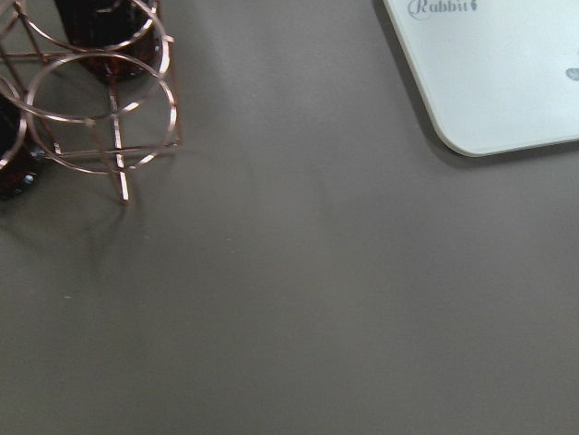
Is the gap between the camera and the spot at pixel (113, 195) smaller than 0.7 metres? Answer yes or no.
Yes.
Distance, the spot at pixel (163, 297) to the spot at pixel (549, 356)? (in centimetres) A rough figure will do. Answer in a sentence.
The distance from the spot at pixel (163, 297) to the spot at pixel (549, 356) is 31 centimetres.
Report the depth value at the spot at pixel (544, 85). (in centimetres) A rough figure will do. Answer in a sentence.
The camera sees the spot at pixel (544, 85) at a depth of 42 centimetres.
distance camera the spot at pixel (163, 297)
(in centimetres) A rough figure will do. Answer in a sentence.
The spot at pixel (163, 297) appears at a camera distance of 30 centimetres.
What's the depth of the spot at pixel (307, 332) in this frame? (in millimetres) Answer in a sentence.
Along the camera's viewing axis, the spot at pixel (307, 332) is 311 millimetres out.
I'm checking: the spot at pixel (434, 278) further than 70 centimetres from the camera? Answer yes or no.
No.
